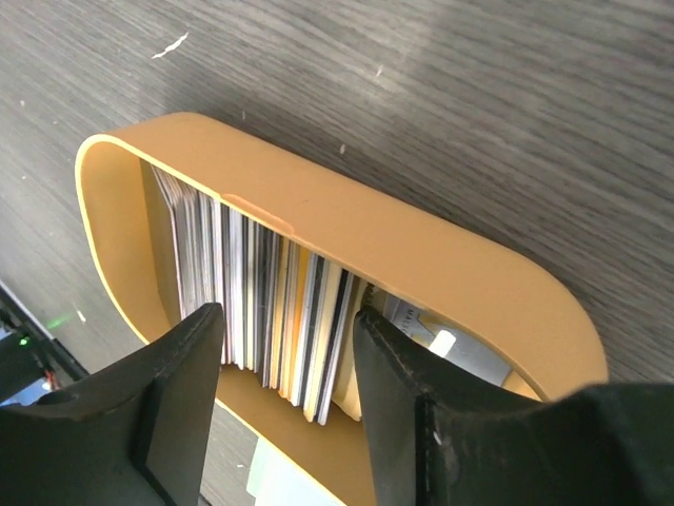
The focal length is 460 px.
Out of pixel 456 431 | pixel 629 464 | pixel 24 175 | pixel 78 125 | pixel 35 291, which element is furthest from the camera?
pixel 35 291

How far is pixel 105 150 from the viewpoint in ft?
0.517

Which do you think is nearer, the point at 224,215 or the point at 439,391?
the point at 439,391

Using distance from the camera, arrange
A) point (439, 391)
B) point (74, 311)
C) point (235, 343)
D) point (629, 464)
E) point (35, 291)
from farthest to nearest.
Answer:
point (35, 291)
point (74, 311)
point (235, 343)
point (439, 391)
point (629, 464)

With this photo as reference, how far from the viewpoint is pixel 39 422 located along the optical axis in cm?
4.1

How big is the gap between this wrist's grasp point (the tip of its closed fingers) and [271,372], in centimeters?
3.7

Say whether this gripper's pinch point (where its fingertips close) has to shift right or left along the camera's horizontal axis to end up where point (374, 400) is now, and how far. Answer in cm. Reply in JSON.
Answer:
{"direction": "right", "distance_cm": 2.6}

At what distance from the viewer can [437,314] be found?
9.9 cm

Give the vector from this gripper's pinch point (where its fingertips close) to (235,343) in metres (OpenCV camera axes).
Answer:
(-0.023, 0.015, 0.026)

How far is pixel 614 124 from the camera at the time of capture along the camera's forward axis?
103 mm

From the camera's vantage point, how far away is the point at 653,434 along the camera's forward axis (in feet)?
0.111

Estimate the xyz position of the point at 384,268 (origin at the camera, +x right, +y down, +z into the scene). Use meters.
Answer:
(0.011, 0.004, 0.107)

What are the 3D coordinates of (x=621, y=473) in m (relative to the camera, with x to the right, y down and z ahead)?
(0.020, 0.016, 0.034)

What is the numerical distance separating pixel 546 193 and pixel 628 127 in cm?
2.2

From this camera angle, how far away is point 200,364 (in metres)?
0.110

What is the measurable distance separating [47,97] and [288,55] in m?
0.178

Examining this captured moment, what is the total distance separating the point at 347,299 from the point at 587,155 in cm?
7.0

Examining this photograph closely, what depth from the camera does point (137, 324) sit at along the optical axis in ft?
0.659

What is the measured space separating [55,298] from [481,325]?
1.370ft

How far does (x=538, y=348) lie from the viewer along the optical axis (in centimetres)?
10.0

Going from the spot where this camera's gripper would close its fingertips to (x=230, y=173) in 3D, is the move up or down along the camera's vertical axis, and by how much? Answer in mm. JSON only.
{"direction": "up", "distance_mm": 43}

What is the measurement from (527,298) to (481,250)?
0.055ft

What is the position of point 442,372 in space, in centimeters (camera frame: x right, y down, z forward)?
(2.0, 2.3, 9.0)

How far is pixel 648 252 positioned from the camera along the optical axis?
11.1 centimetres

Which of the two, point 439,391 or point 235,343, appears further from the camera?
point 235,343

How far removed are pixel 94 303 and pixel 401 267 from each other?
0.314m

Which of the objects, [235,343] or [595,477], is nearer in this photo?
[595,477]
